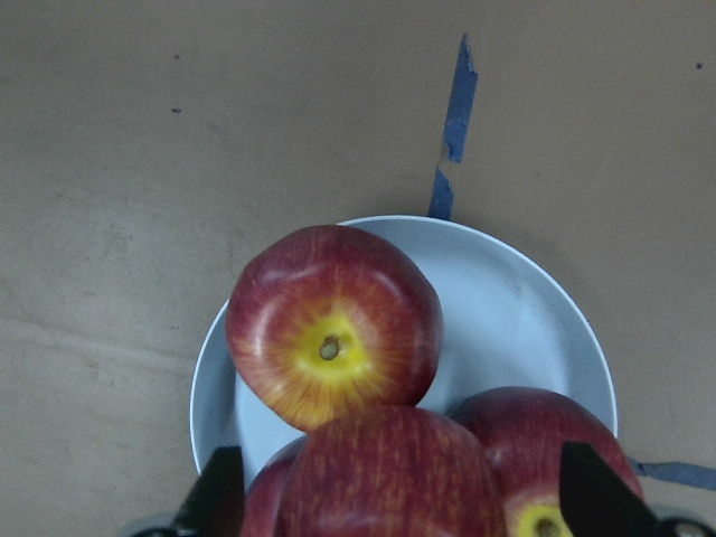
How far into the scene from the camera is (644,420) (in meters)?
0.23

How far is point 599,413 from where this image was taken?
21.6cm

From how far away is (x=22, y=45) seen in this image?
0.801 ft

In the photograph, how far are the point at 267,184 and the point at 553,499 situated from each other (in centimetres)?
17.1

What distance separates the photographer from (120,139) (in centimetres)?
24.4

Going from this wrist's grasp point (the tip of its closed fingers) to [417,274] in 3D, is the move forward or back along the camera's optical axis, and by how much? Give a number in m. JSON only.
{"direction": "forward", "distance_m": 0.021}

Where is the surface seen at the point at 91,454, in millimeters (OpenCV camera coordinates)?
(-139, 97, 262)

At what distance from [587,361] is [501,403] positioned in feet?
0.16

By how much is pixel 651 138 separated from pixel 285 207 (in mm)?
163

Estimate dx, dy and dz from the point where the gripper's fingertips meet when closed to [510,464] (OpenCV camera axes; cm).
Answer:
(3.8, 0.6, 1.2)

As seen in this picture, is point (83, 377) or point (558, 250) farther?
point (83, 377)

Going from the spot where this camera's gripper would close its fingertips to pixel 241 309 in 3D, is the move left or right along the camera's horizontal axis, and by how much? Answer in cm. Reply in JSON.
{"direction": "left", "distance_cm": 5.3}

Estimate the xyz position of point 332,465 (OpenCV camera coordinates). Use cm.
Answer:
(-0.8, 5.1, 13.1)

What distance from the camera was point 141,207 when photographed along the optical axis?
0.25 metres

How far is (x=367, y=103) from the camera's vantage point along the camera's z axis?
0.23 m

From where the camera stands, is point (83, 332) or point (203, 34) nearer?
point (203, 34)

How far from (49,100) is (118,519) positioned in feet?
0.69

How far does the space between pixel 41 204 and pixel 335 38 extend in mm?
162

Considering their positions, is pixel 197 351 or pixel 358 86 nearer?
pixel 358 86

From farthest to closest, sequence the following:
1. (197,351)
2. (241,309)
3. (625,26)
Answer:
(197,351)
(625,26)
(241,309)

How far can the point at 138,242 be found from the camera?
0.25 metres

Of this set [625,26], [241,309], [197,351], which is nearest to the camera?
[241,309]

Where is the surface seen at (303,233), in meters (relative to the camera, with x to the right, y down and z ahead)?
(-0.022, -0.011, 0.186)

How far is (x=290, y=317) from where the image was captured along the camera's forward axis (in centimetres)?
17.0

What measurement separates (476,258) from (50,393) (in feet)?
0.72

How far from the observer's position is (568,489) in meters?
0.14

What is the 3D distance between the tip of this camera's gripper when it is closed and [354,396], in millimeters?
25
